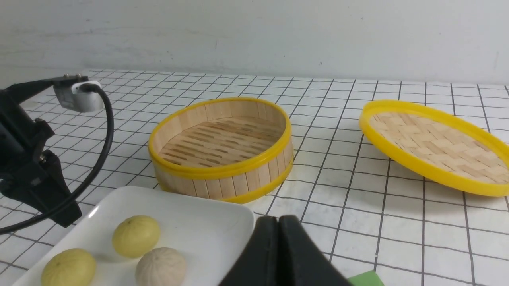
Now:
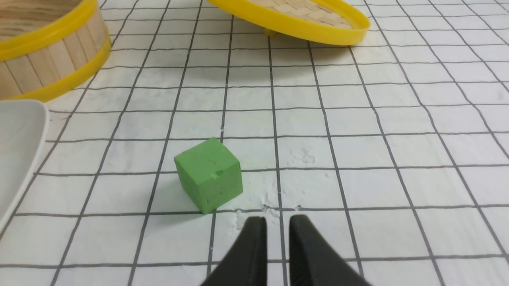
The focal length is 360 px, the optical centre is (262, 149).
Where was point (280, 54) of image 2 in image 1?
[434, 187]
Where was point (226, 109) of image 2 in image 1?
[381, 236]
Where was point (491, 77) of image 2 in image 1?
out of view
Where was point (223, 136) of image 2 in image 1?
[377, 262]
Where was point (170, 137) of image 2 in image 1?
[334, 253]
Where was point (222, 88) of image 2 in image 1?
[379, 214]
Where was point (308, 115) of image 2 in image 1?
[456, 257]
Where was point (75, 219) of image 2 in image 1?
out of view
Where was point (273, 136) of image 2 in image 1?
[421, 272]
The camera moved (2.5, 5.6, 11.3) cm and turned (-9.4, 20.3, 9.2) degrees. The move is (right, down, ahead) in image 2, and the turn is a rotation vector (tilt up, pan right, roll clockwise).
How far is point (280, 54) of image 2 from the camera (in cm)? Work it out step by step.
In image 1: (434, 187)
Lens distortion: small
With the camera's turn undone = (434, 187) rotated by (9.4, -20.3, -9.2) degrees = (294, 111)
Disparity in y = 111 - 54 = 57 px
Pixels from centre = 111 - 149 = -38 px
Depth = (focal length * move down - pixels from centre * move ahead) / disparity = (360 * 5.6 - (-38) * 11.3) / 57 = (2016 - (-429.4)) / 57 = 2445.4 / 57 = 42.9 cm
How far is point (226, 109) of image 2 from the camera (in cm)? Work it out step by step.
In image 1: (381, 236)
Lens distortion: small
With the camera's turn undone = (381, 236) rotated by (9.4, -20.3, -9.2) degrees = (255, 163)
Disparity in y = 163 - 109 = 54 px
Pixels from centre = 163 - 149 = 14 px
Depth = (focal length * move down - pixels from centre * move ahead) / disparity = (360 * 5.6 - 14 * 11.3) / 54 = (2016 - 158.2) / 54 = 1857.8 / 54 = 34.4 cm
